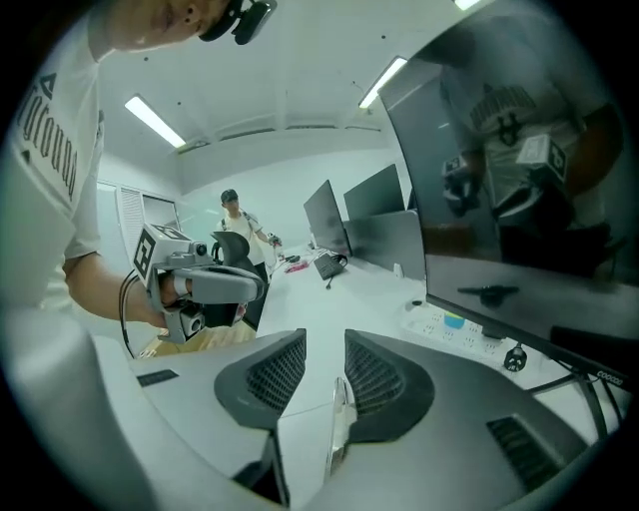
Input: What's the z-distance of the surface at (x=418, y=280) from the camera? Roughly is fine.
Output: 50 centimeters
Input: Guess how far the surface at (x=315, y=124) is from the lens. Roughly is fine.
Output: 301 centimeters
Input: Could you check if the surface at (x=419, y=319) is closer to the camera than 71 centimeters?
Output: yes
Input: Range to the surface at (x=362, y=251)? Roughly is fine.
Output: 84 centimeters
